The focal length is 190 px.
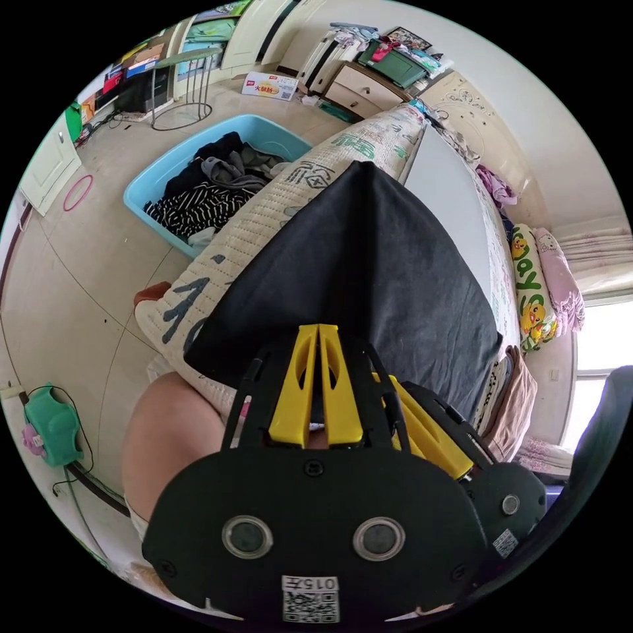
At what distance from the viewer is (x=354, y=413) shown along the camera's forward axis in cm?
6.8

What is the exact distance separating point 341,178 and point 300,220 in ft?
0.457

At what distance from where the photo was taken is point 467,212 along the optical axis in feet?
1.707

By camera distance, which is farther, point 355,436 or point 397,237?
point 397,237

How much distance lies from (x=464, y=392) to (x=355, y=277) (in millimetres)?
393

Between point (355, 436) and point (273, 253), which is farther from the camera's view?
point (273, 253)

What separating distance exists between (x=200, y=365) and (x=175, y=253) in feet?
2.443

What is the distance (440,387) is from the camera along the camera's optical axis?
0.301 metres

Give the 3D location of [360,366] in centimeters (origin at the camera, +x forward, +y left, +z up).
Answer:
(8.9, -2.1, -2.1)

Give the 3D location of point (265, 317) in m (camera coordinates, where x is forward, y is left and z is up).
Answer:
(0.189, 0.055, 0.006)

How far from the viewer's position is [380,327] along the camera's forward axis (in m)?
0.227

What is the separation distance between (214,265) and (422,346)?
0.324 meters

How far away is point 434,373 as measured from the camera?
0.292m

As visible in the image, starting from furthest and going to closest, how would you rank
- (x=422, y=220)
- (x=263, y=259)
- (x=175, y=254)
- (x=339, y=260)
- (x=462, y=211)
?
(x=175, y=254), (x=462, y=211), (x=422, y=220), (x=339, y=260), (x=263, y=259)

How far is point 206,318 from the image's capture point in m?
0.174

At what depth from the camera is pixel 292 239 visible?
20.6cm

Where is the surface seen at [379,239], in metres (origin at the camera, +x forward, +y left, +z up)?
(0.239, -0.087, 0.118)

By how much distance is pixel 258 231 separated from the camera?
0.693ft

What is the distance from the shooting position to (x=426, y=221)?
0.297 metres

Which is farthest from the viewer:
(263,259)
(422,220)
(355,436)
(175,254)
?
(175,254)

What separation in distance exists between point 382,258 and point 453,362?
0.276 meters

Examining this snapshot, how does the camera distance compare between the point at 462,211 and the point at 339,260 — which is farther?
the point at 462,211
